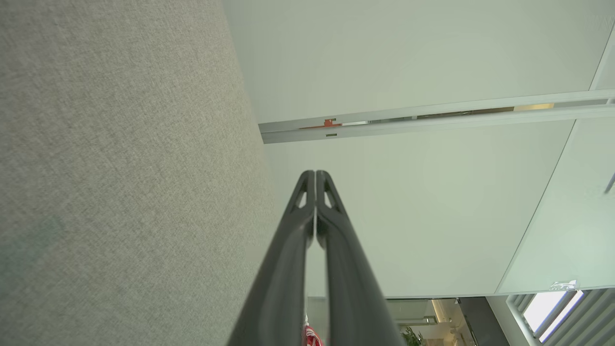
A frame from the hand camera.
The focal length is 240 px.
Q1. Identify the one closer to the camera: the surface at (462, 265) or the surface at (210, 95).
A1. The surface at (210, 95)

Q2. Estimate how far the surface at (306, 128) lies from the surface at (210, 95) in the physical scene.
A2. 0.499 m

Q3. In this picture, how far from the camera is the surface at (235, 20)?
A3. 0.602 m

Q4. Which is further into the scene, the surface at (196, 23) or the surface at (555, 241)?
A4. The surface at (555, 241)

